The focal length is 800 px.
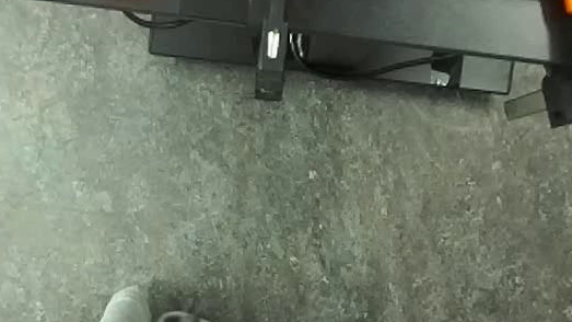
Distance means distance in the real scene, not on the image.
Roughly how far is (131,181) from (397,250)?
541 millimetres

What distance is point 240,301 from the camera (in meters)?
1.568

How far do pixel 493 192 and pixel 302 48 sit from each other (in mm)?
471

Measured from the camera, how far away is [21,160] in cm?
158.6

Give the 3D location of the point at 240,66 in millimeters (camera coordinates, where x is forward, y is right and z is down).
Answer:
(1588, -91, -182)

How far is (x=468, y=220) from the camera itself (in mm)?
1573

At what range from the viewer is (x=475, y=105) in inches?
62.27

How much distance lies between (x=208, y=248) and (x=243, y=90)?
1.040 ft

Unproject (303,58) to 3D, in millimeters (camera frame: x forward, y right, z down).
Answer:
(1481, 30, -183)

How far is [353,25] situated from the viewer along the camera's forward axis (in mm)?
617

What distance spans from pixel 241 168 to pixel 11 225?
0.474 meters

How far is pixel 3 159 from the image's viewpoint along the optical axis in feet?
5.205

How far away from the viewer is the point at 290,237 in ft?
5.161

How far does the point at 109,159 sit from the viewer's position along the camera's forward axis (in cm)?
158.4

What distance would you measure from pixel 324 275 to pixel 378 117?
325mm

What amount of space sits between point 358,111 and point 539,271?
47.2 centimetres

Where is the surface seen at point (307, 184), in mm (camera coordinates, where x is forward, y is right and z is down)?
(1577, 42, 48)

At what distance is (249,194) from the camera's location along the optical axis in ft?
5.176
